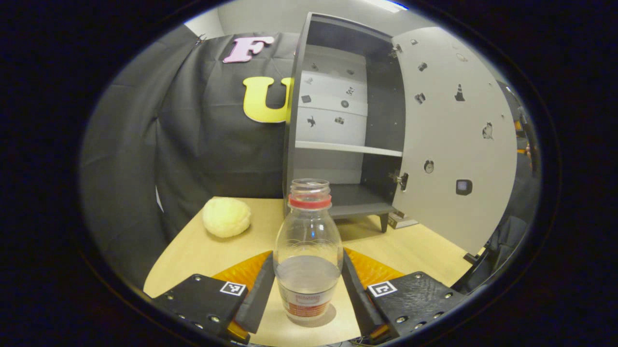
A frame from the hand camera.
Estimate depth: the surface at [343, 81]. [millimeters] 612 millimeters.
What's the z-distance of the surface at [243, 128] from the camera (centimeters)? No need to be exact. Maybe 68 centimeters.
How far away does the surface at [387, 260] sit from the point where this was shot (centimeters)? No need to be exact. 36 centimeters, roughly.
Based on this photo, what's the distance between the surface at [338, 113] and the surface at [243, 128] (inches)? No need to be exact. They're about 18 inches apart.
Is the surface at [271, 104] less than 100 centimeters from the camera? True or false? True
